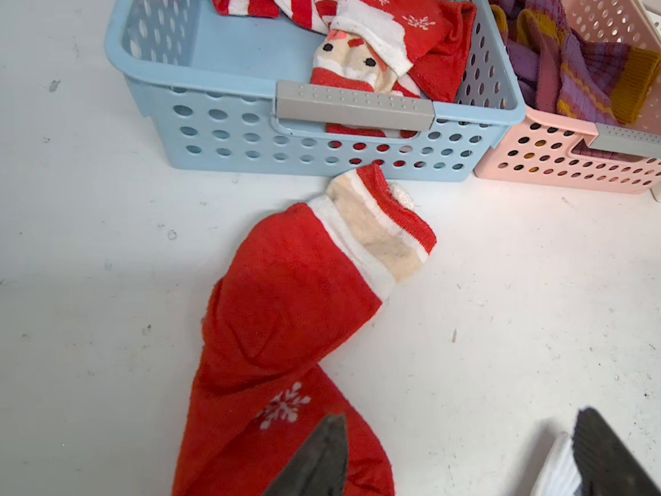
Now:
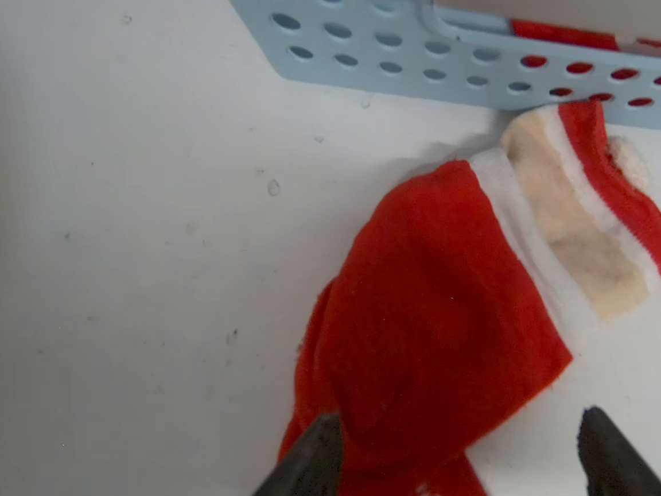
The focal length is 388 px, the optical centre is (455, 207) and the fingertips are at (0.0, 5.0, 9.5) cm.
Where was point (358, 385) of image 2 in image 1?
[247, 330]
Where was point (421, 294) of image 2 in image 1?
[283, 276]
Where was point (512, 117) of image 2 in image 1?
[331, 179]
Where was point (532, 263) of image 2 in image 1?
[351, 253]
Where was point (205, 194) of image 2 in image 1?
[118, 244]
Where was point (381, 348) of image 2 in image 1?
[260, 309]
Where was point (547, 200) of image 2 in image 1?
[357, 221]
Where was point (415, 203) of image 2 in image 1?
[275, 228]
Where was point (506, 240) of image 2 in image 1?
[334, 242]
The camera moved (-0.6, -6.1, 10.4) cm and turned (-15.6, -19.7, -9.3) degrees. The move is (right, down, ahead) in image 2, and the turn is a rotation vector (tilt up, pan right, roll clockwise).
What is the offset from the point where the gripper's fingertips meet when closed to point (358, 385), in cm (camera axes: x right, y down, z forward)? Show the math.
Same point in image 1: (247, 330)
Lens distortion: small
Without the rotation = (247, 330) rotated by (15.6, 19.7, 9.3) degrees = (395, 193)
Parallax in y = 193 - 385 = -192 px
Pixels from centre = 193 - 207 = -14 px
Depth = (focal length * move down - pixels from centre * move ahead) / parallax = (388 * (-6.1) - (-14) * 10.4) / (-192) = (-2366.8 - (-145.6)) / (-192) = -2221.2 / (-192) = 11.6 cm
Right of the camera: about -2.9 cm
Down from the camera: about 5.0 cm
Offset = (right, down, depth) - fingertips = (-2.9, 5.0, 11.6) - (0.0, 5.0, 9.5) = (-2.9, 0.0, 2.1) cm
Would the fingertips close on that exact spot? no
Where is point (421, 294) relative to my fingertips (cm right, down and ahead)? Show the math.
Same point in image 1: (283, 276)
Lens distortion: small
Without the rotation = (283, 276) rotated by (15.6, 19.7, 9.3) degrees = (427, 152)
Parallax in y = 152 - 294 = -142 px
Pixels from centre = 152 - 207 = -55 px
Depth = (focal length * move down - pixels from centre * move ahead) / parallax = (388 * (-6.1) - (-55) * 10.4) / (-142) = (-2366.8 - (-572)) / (-142) = -1794.8 / (-142) = 12.6 cm
Right of the camera = (x - centre x) * depth / focal length = (421 - 455) * 12.6 / 388 = -1.1 cm
Down from the camera = (y - centre y) * depth / focal length = (294 - 207) * 12.6 / 388 = 2.8 cm
Offset = (right, down, depth) - fingertips = (-1.1, 2.8, 12.6) - (0.0, 5.0, 9.5) = (-1.1, -2.2, 3.1) cm
Would the fingertips close on that exact spot? no
